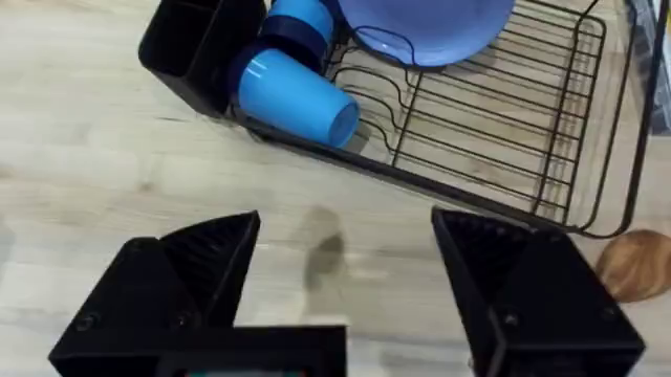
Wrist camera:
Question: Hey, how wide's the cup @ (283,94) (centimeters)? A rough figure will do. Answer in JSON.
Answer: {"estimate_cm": 6}

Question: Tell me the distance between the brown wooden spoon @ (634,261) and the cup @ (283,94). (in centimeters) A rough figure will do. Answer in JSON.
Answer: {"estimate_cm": 40}

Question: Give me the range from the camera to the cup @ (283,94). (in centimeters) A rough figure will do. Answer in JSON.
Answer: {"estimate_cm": 36}

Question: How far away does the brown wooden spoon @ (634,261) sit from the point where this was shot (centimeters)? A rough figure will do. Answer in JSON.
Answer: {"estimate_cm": 40}

